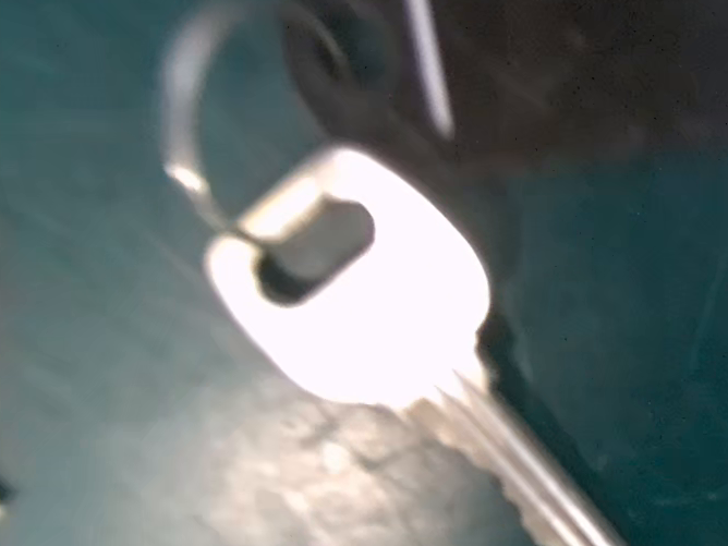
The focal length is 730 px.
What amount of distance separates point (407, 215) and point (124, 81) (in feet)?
0.090

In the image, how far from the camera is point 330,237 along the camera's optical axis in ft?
0.269

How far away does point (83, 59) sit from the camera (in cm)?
8.3

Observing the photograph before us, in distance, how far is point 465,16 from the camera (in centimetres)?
7.2

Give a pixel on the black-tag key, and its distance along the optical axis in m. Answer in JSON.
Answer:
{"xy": [375, 301], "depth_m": 0.081}

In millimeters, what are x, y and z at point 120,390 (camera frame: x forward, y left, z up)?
(93, 25, -13)

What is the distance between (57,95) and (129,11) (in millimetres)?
11

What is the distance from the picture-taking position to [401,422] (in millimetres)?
85

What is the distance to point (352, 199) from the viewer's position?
0.263 feet

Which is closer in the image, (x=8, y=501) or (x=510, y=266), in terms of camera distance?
(x=510, y=266)

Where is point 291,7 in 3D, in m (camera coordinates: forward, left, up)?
(0.077, 0.005, 0.022)

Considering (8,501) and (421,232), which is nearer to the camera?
(421,232)

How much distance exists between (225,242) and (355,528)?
1.33 inches

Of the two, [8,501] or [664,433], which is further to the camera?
[8,501]

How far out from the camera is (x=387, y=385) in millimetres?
84

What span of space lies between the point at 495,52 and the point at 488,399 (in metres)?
0.033

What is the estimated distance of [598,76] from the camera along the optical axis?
0.229ft

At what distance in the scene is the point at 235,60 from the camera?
80 millimetres
